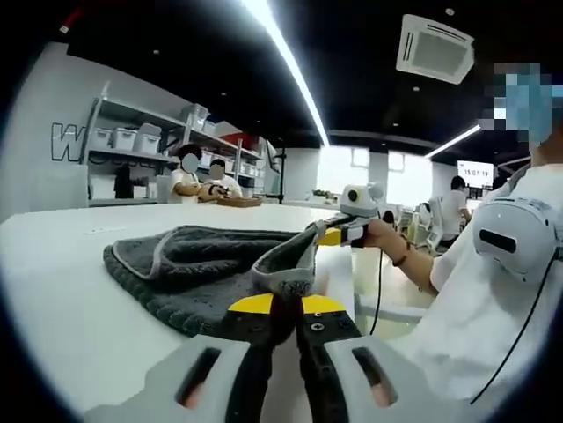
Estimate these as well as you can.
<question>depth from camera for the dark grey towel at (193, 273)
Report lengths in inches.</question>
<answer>7.4 inches or so.</answer>
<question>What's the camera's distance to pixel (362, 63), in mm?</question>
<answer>I'd estimate 1768 millimeters.</answer>
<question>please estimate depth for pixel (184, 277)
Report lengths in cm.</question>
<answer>Close to 17.6 centimeters.</answer>
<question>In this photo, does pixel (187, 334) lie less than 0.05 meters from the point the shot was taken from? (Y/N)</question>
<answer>N.</answer>
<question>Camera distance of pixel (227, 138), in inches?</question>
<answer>About 163.9 inches.</answer>
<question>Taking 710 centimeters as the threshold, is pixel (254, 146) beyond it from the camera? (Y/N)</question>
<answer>N.</answer>
